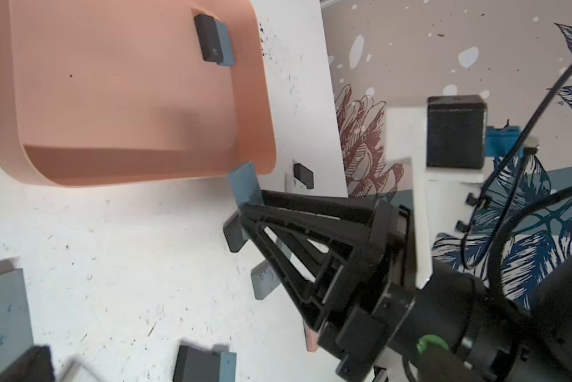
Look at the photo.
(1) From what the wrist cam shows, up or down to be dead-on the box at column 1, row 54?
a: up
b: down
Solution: a
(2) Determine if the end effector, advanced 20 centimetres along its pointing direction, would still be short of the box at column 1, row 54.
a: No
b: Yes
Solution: a
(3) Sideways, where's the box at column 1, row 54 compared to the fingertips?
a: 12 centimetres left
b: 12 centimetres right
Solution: a
